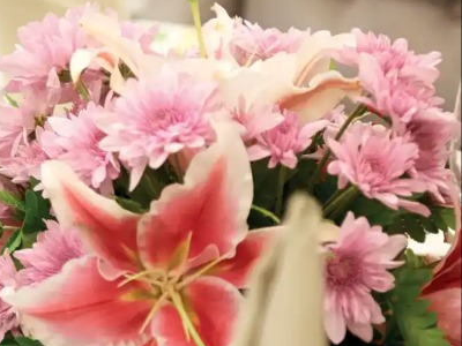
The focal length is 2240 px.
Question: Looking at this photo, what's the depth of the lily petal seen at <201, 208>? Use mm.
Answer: I'd estimate 935 mm.

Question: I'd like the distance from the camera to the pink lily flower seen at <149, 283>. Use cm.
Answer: It's about 94.5 cm away.

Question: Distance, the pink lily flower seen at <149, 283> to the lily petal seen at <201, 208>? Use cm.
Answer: It comes to 3.9 cm.

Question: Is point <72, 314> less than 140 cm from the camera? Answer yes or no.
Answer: Yes

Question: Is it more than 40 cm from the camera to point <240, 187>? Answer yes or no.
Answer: Yes

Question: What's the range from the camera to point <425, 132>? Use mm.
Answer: Close to 970 mm.

